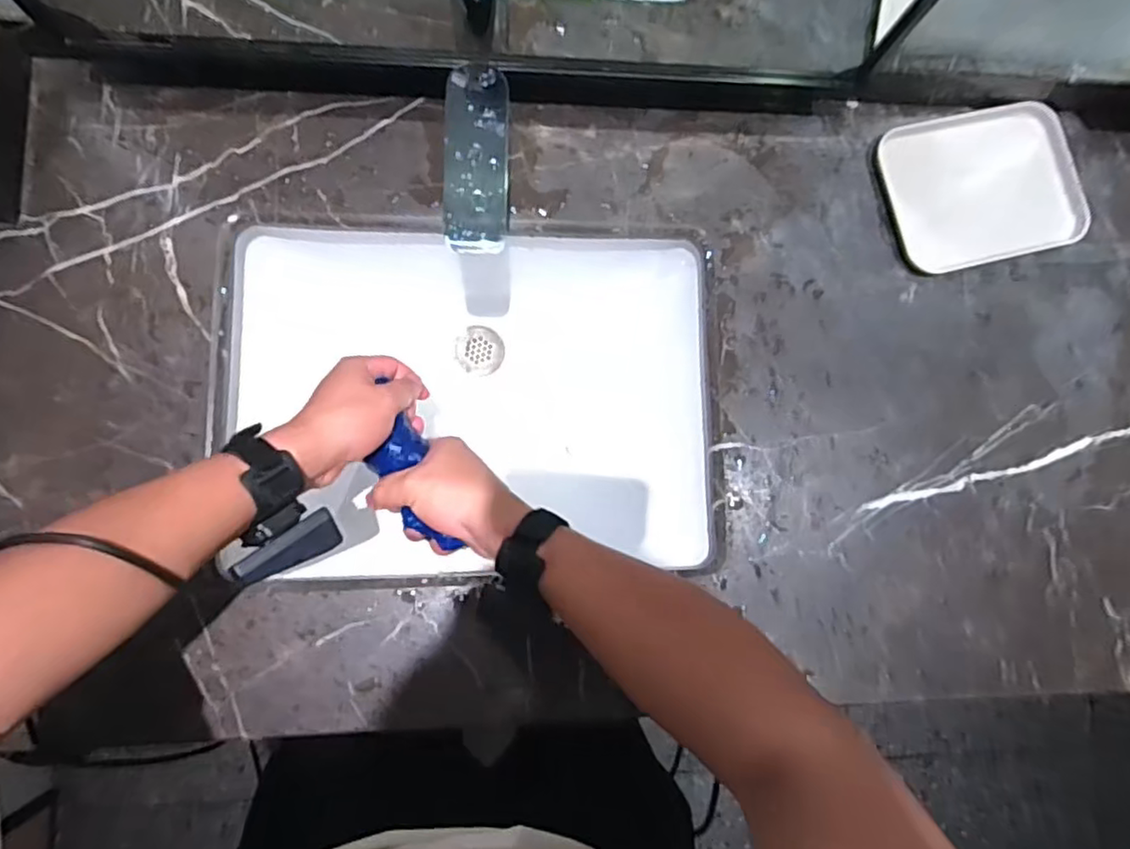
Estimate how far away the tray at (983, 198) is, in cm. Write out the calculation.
Edge pixels: (888, 212), (1076, 169)
Real span ~ 19.1 cm
Span in pixels = sqrt((1076 - 888)**2 + (212 - 169)**2) = 193 px
Focal length ~ 650 px
Distance from the camera = focal length * real span / span in pixels = 650 * 19.1 / 193 = 64.3 cm
